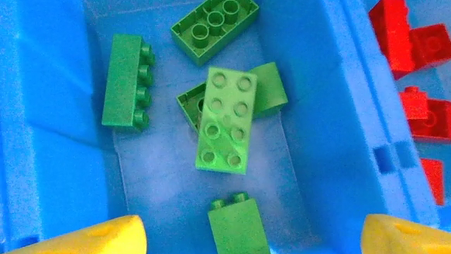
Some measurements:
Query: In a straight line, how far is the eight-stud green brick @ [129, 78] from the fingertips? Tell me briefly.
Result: 0.149 meters, roughly.
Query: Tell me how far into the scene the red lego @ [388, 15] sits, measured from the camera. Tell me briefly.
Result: It's roughly 0.244 meters from the lens.
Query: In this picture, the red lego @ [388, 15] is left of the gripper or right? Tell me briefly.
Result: Confirmed: right.
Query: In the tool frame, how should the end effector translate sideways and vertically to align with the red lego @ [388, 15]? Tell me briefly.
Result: Shift 0.110 meters right and 0.041 meters up.
